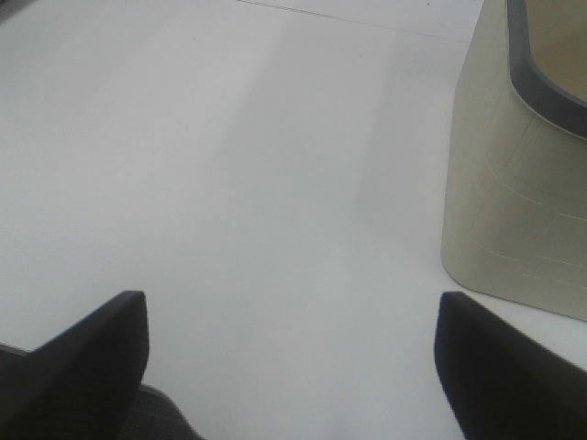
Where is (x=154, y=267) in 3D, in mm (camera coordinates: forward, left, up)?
(398, 120, -54)

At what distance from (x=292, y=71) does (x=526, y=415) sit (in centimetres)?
55.6

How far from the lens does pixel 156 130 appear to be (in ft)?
1.66

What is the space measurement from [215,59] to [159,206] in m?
0.25

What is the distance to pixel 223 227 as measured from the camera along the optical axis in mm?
429

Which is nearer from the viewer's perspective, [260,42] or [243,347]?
[243,347]

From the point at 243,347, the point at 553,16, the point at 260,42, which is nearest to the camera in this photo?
the point at 243,347

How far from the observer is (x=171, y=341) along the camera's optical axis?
0.36 m

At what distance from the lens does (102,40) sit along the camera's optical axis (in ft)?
2.00

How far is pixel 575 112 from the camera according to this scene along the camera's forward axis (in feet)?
0.80

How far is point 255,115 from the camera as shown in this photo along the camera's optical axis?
53.3 cm

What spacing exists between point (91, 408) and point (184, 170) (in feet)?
1.30

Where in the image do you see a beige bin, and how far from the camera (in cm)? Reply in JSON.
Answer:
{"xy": [523, 175], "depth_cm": 29.4}

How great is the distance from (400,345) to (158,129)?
0.34 m

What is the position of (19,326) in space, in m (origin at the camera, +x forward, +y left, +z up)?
(0.358, 0.211, -0.095)

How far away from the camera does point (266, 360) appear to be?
0.35 m

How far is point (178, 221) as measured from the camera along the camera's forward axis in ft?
1.41
